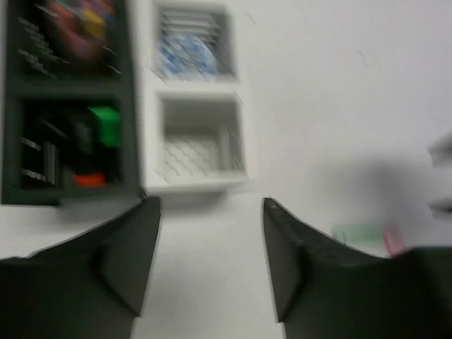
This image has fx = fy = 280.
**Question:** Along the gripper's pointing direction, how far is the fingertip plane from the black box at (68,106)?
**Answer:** 11.2cm

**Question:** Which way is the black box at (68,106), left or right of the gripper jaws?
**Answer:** left

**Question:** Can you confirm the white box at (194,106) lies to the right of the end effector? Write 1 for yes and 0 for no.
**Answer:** 0

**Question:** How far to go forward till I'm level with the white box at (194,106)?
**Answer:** 15.2cm

